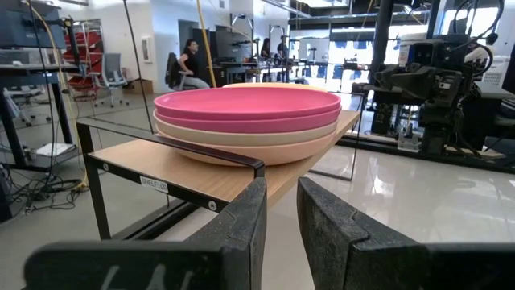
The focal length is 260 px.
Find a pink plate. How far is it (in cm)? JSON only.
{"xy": [301, 123], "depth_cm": 22.3}
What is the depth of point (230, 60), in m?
3.909
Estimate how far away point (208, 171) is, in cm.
23.0
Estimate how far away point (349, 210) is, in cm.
7.3
